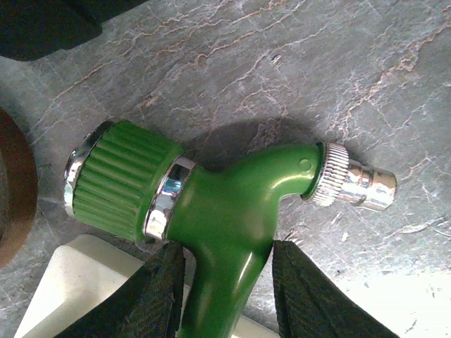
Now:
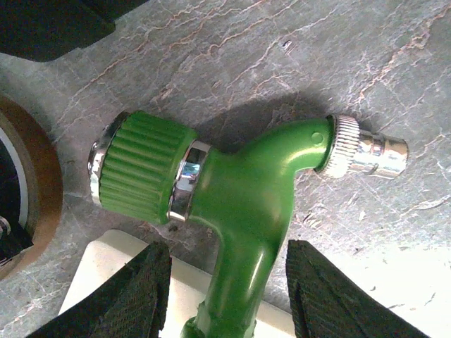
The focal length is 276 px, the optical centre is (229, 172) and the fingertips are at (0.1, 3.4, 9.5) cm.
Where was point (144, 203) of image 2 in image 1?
[119, 218]
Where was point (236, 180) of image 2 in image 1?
[219, 201]
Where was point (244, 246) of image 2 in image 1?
[224, 265]
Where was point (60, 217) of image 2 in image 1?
[32, 222]
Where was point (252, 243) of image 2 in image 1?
[233, 263]
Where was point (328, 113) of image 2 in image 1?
[314, 131]
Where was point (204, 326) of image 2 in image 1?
out of view
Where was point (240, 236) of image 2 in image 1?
[220, 256]
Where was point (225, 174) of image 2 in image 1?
[208, 194]
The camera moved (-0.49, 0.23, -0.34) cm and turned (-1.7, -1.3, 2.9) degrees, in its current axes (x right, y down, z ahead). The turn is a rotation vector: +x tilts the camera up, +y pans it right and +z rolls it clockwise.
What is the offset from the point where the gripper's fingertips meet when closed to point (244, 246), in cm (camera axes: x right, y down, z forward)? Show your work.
Match in image 1: (224, 265)
Lens distortion: small
Without the rotation = (224, 265) rotated by (1.7, 1.3, -2.9) degrees = (235, 256)
Parallax in y = 256 - 246 = 10 px
Pixels from centre = 256 - 172 = 84 px
Depth = (focal length · move down - pixels from centre · move ahead) / parallax = (276 · 0.23 - 84 · (-0.34)) / 10 = (63.48 - (-28.56)) / 10 = 92.04 / 10 = 9.2 cm
Right of the camera = (x - centre x) · depth / focal length = (244 - 229) · 9.2 / 276 = 0.5 cm
Down from the camera = (y - centre y) · depth / focal length = (246 - 172) · 9.2 / 276 = 2.5 cm
Offset = (right, down, depth) - fingertips = (0.5, 2.5, 9.2) - (0.1, 3.4, 9.5) = (0.4, -0.9, -0.3) cm
Is that point where the fingertips would close? yes
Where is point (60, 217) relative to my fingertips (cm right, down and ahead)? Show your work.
Match in image 1: (32, 222)
Lens distortion: small
Without the rotation = (32, 222) rotated by (1.7, 1.3, -2.9) degrees = (45, 222)
Parallax in x = 45 - 60 = -15 px
Pixels from centre = 45 - 229 = -184 px
Depth = (focal length · move right - pixels from centre · move ahead) / parallax = (276 · (-0.49) - (-184) · (-0.34)) / (-15) = (-135.24 - 62.56) / (-15) = -197.8 / (-15) = 13.2 cm
Right of the camera = (x - centre x) · depth / focal length = (60 - 229) · 13.2 / 276 = -8.1 cm
Down from the camera = (y - centre y) · depth / focal length = (217 - 172) · 13.2 / 276 = 2.2 cm
Offset = (right, down, depth) - fingertips = (-8.1, 2.2, 13.2) - (0.1, 3.4, 9.5) = (-8.2, -1.2, 3.7) cm
Is that point where the fingertips would close? no
